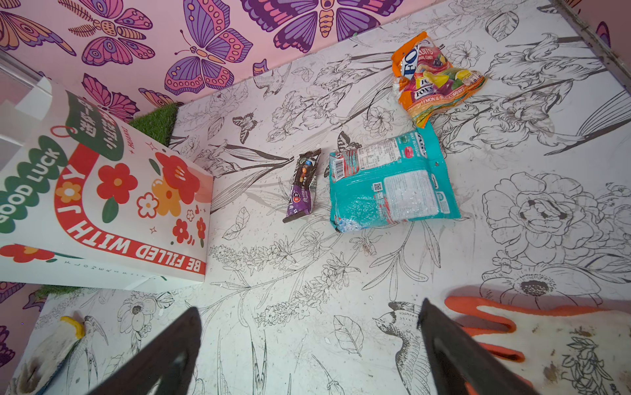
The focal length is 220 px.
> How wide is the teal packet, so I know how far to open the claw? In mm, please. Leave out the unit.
116
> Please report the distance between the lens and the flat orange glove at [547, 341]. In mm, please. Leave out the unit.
204
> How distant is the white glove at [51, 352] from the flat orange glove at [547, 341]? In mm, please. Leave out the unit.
788
